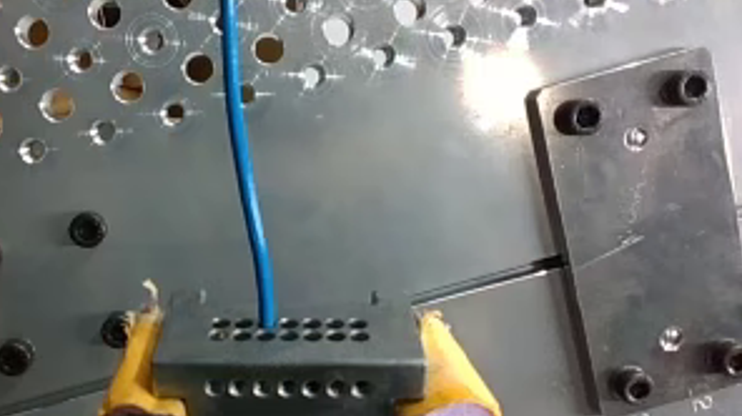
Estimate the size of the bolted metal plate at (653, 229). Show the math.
True span ≈ 10.0 cm
Edge pixels: (615, 66), (681, 398)
Span in the image = √((681 - 615)² + (398 - 66)²) = 338 px
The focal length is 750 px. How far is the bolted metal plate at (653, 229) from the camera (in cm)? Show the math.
Depth = focal length · true span / span in the image = 750 · 10.0 / 338 = 22.2 cm
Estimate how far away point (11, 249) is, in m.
0.213
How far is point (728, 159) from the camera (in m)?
0.218
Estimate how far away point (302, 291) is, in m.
0.219
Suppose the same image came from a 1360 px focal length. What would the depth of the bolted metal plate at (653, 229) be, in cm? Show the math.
Depth = focal length · true span / span in the image = 1360 · 10.0 / 338 = 40.2 cm
